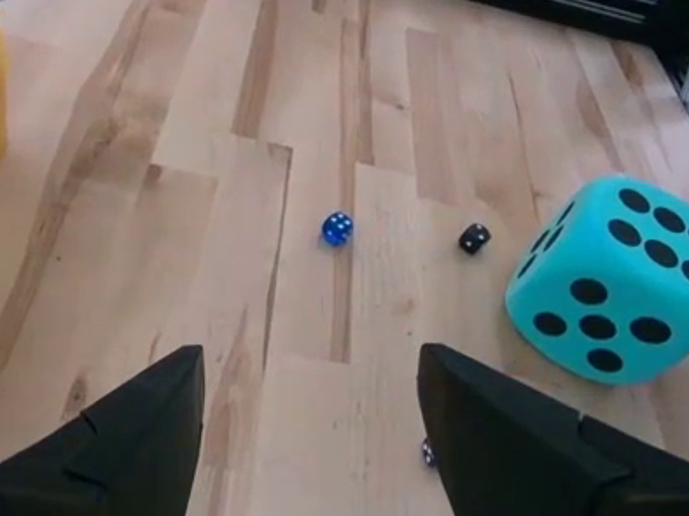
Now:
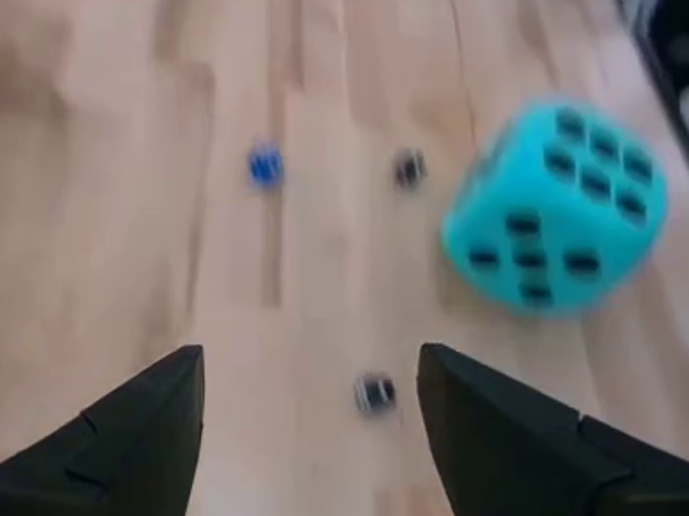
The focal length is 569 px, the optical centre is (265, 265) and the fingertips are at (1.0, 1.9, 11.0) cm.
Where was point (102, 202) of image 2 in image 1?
[188, 257]
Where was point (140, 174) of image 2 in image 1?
[222, 234]
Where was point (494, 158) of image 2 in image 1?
[556, 225]
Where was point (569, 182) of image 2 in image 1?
[634, 250]
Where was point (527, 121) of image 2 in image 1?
[590, 189]
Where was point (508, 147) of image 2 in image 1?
[571, 213]
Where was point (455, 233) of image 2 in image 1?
[520, 297]
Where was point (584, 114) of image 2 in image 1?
[649, 188]
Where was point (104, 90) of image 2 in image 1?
[192, 159]
